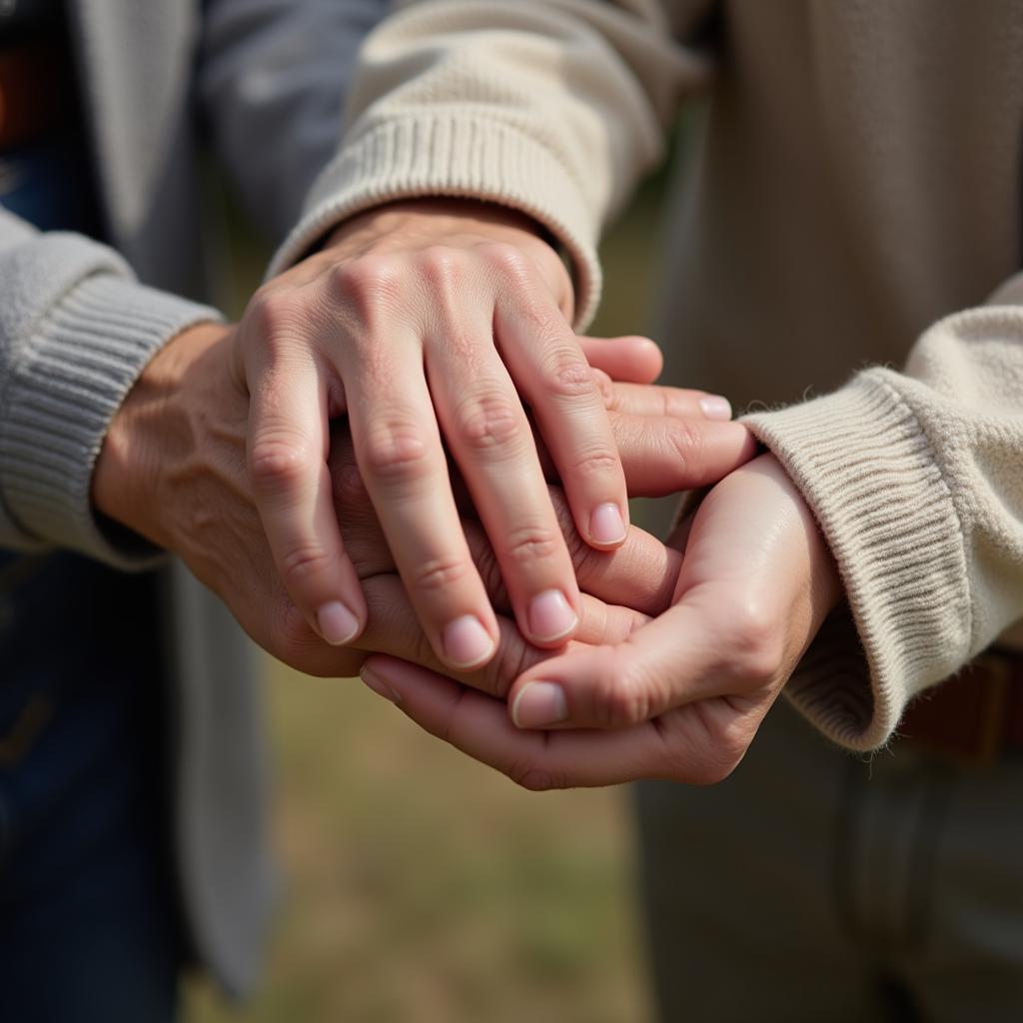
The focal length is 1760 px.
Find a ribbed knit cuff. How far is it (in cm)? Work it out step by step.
Pixel: (875, 556)
Endpoints: (859, 376), (890, 734)
Size in pixels = √((890 − 859)² + (734 − 376)²) = 359 px
Physical size ≈ 9.8 cm
Distance = focal length × physical size / size in pixels = 1760 × 9.8 / 359 = 48.0 cm
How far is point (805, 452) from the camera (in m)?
0.481
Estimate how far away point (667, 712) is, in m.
0.469
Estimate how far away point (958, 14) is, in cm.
52.0
